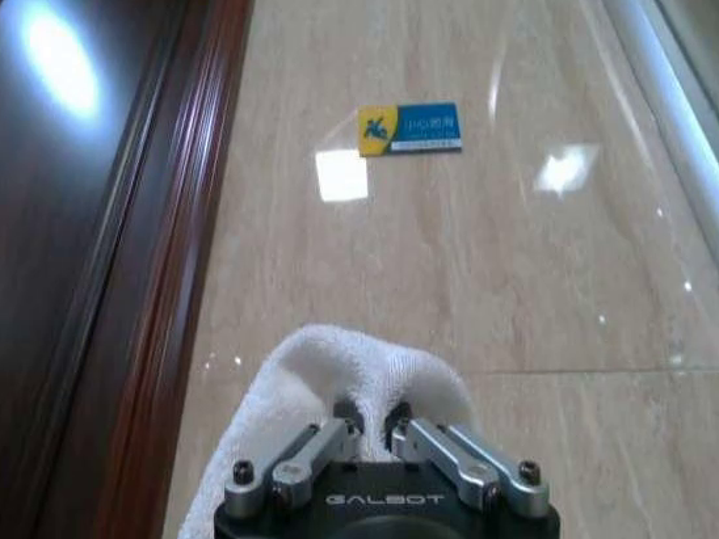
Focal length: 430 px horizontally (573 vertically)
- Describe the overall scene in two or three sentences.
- A robot gripper holds a white, fluffy cloth in front of a glossy beige tiled surface with light reflecting off it. A small blue and yellow sign is on the tiles, and dark, polished reddish-brown wood runs along the left side. A pale, shiny strip runs along the upper right edge.
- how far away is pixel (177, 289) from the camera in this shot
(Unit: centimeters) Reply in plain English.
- Pixel (177, 289) sits 41.6 centimetres from the camera.
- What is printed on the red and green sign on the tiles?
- The sign is blue and yellow, with a figure symbol and Chinese characters.
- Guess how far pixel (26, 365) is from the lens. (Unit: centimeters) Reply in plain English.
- From where the picture was taken, pixel (26, 365) is about 51.7 centimetres away.
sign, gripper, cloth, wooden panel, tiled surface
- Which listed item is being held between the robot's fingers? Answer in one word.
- Cloth
